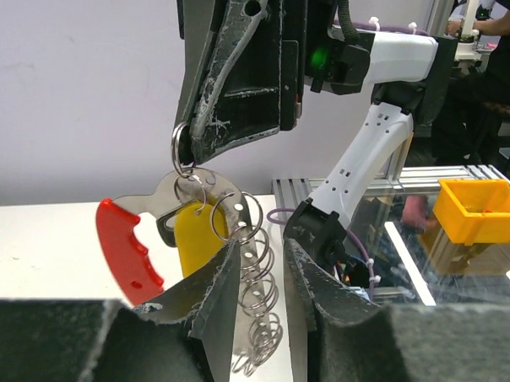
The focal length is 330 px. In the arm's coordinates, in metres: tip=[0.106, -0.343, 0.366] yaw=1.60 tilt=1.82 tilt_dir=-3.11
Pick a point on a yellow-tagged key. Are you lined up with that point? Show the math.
Yellow-tagged key: pixel (198, 244)
Going straight down, the gripper lands: below the picture
Error right in the picture ≈ -0.029 m
Error up in the picture ≈ 0.000 m
Picture right, in the arm's axes = (cos(yaw), sin(yaw)) = (cos(1.60), sin(1.60)) = (-0.029, 1.000)
Picture up, in the arm's axes = (-sin(yaw), cos(yaw)) = (-1.000, -0.029)
Move = error right × picture right + error up × picture up = -0.029 × (-0.029, 1.000) + 0.000 × (-1.000, -0.029) = (0.001, -0.029) m
Target = tip + move = (0.106, -0.343) + (0.001, -0.029) = (0.107, -0.372) m
Distance to move = √(0.001² + (-0.029)²) = 0.029 m
Lined up (within 0.02 m)? 0.029 ≥ 0.02, so no
